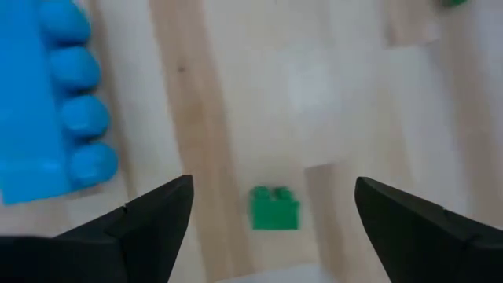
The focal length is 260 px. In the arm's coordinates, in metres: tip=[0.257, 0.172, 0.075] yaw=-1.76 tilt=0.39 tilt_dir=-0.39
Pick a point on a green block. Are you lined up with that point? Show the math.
Green block: at (275, 207)
Going straight down, the gripper lands at: (256, 169)
Gap right in the image ≈ 0.009 m
Gap up in the image ≈ -0.023 m
Image right, in the arm's axes = (cos(yaw), sin(yaw)) = (cos(-1.76), sin(-1.76)) = (-0.188, -0.982)
Image up, in the arm's axes = (-sin(yaw), cos(yaw)) = (0.982, -0.188)
Move = gap right * image right + gap up * image up = 0.009 * (-0.188, -0.982) + (-0.023) * (0.982, -0.188) = (-0.024, -0.005) m
New position = tip + move = (0.257, 0.172) + (-0.024, -0.005) = (0.233, 0.167) m
Length of the move = sqrt((-0.024)^2 + (-0.005)^2) = 0.025 m
Lined up (within 0.02 m)? 0.025 >= 0.02, so no
